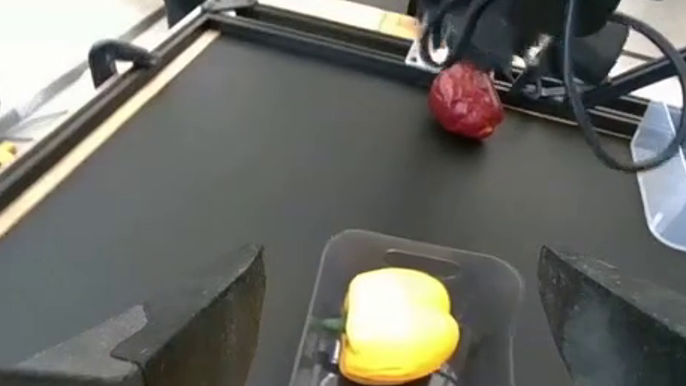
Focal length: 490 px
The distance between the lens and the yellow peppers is 31 centimetres.
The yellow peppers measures 8 centimetres across.
